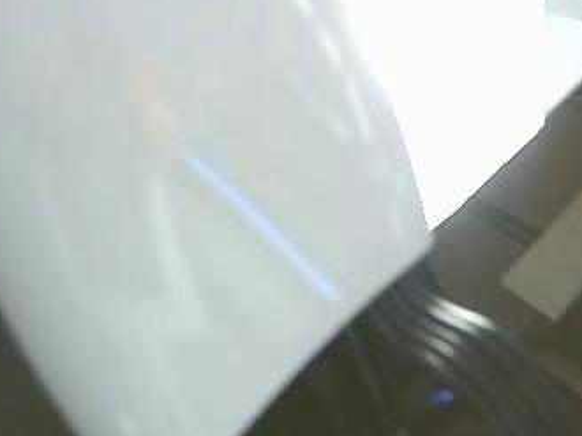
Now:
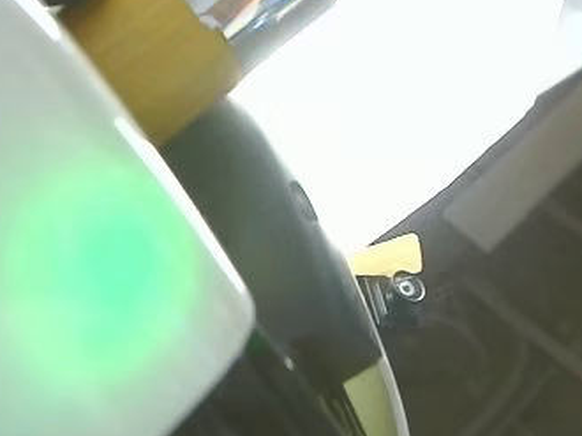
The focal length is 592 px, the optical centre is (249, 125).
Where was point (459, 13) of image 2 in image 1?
[427, 19]
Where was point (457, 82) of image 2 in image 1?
[445, 94]
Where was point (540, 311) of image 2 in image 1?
out of view
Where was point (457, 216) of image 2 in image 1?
[520, 287]
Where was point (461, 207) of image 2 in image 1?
[523, 277]
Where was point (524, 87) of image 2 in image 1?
[526, 103]
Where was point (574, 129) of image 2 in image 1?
out of view
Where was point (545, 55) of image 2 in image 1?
[540, 66]
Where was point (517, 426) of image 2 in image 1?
out of view
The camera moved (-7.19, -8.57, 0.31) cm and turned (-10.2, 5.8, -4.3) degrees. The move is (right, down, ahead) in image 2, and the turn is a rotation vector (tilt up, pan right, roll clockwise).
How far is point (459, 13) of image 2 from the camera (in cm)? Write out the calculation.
Match in image 1: (427, 19)
Lens distortion: small
With the camera's turn undone = (427, 19) rotated by (10.2, -5.8, 4.3) degrees = (382, -78)
Parallax in y = -78 - 13 = -91 px
Pixels from centre = -78 - 125 = -203 px
Depth = (focal length * move down - pixels from centre * move ahead) / parallax = (592 * (-8.57) - (-203) * 0.31) / (-91) = (-5073.44 - (-62.93)) / (-91) = -5010.51 / (-91) = 55.1 cm
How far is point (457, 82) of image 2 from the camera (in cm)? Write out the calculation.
Match in image 1: (445, 94)
Lens distortion: small
With the camera's turn undone = (445, 94) rotated by (10.2, -5.8, 4.3) degrees = (390, 1)
Parallax in y = 1 - 82 = -81 px
Pixels from centre = 1 - 125 = -124 px
Depth = (focal length * move down - pixels from centre * move ahead) / parallax = (592 * (-8.57) - (-124) * 0.31) / (-81) = (-5073.44 - (-38.44)) / (-81) = -5035 / (-81) = 62.2 cm
